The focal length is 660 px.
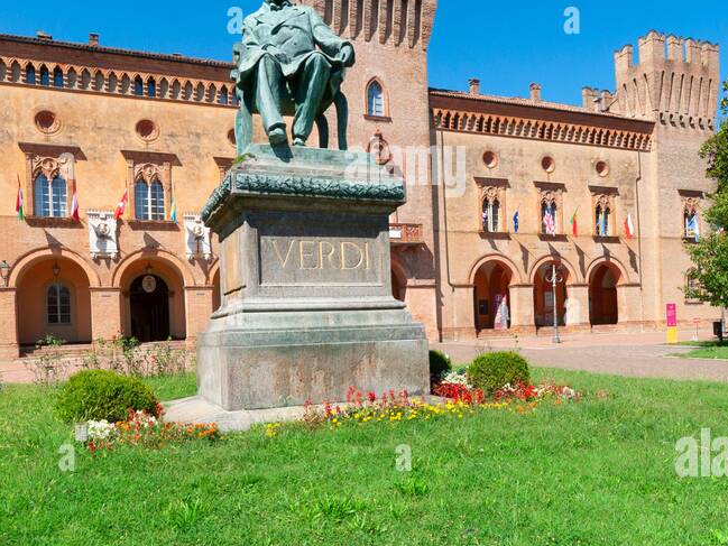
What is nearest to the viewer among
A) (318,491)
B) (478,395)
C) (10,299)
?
(318,491)

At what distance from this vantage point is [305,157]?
28.7ft

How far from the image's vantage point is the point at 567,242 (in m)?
37.2

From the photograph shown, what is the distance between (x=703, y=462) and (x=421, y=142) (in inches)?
1135

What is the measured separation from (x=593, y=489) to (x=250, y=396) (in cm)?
417

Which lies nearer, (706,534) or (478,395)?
(706,534)

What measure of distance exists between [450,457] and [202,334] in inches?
191

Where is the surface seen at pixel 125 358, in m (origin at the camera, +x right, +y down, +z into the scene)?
(-5.33, 1.86, 15.50)

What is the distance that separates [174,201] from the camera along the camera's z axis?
30278 mm

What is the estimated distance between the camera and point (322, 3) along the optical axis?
31.8 metres

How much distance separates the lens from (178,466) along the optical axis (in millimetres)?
6001

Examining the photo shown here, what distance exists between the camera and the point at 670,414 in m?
8.19

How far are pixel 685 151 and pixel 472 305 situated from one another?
17.6m

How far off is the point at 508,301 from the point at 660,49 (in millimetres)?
18586

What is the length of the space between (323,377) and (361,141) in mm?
25572

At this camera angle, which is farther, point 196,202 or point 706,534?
point 196,202

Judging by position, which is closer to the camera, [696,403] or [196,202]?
[696,403]

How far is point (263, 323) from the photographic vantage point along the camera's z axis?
807 centimetres

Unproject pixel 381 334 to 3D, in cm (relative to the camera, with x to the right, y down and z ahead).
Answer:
(25, 76, 855)

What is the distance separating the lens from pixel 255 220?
27.4 ft

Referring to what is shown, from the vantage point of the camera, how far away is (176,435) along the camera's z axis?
23.5ft

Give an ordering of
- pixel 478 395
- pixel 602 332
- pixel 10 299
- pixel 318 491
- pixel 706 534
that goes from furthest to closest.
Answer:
1. pixel 602 332
2. pixel 10 299
3. pixel 478 395
4. pixel 318 491
5. pixel 706 534

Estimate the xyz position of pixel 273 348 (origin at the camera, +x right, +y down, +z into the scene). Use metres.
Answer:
(-1.05, 0.86, 7.98)
